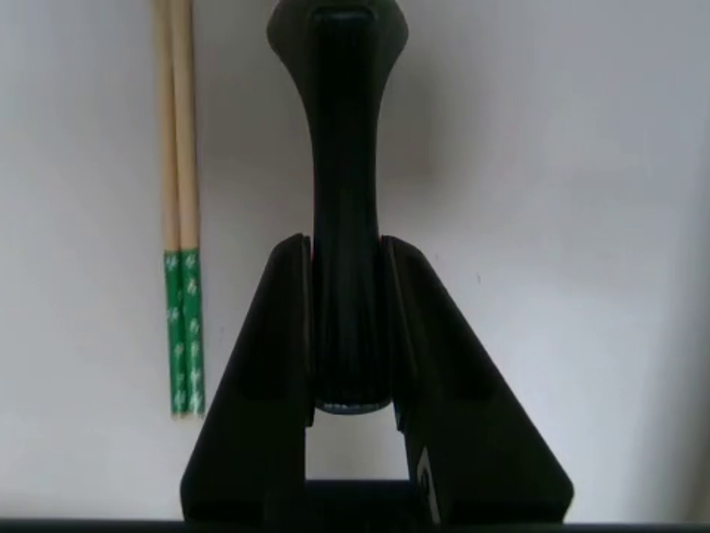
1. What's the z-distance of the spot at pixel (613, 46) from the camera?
about 20.1 cm
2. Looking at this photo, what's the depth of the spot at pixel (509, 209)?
about 21.2 cm
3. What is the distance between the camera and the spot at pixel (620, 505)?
about 23.8 cm
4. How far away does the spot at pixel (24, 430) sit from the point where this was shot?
about 21.2 cm
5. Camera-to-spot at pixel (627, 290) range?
about 22.1 cm
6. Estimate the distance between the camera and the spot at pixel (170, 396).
about 20.9 cm
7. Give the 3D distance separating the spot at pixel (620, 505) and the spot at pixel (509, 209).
about 15.0 cm
